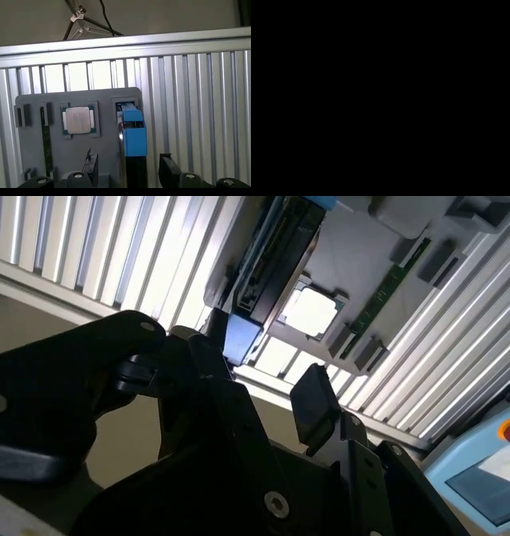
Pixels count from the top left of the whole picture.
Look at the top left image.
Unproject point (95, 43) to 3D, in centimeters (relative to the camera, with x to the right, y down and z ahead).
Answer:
(-5.0, -8.2, 33.6)

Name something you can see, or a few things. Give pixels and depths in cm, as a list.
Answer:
- blue bracket (133, 136): 18.7 cm

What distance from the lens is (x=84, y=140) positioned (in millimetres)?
332

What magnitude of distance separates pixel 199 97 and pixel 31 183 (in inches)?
12.16

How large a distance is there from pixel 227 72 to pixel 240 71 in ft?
0.073

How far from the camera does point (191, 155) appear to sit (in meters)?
0.351

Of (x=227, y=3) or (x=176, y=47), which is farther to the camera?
(x=227, y=3)

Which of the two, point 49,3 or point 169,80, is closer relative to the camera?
point 169,80

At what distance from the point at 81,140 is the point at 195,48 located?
0.242m

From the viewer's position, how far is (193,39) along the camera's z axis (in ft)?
1.137

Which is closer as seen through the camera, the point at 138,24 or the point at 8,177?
the point at 8,177

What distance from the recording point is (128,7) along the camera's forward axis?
3.695 feet

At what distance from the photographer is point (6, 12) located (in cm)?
109.3

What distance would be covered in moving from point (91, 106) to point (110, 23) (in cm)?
89.6

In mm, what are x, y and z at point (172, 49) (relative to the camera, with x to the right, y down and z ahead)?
(76, -74, 345)

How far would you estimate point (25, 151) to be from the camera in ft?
1.068

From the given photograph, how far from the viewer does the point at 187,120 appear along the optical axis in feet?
1.150

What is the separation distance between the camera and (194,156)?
35.2cm
